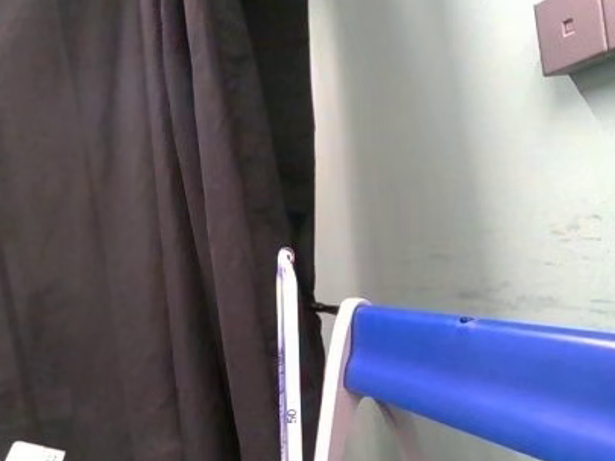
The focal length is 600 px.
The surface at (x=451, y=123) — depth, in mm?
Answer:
955 mm
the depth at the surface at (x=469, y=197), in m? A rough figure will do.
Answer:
0.94 m
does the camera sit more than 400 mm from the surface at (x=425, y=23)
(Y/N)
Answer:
Y
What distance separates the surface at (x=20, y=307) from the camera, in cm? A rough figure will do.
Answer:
106 cm
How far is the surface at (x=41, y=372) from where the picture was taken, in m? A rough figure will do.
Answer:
1.07 m
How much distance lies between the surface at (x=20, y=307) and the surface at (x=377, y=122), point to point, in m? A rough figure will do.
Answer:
0.75 m
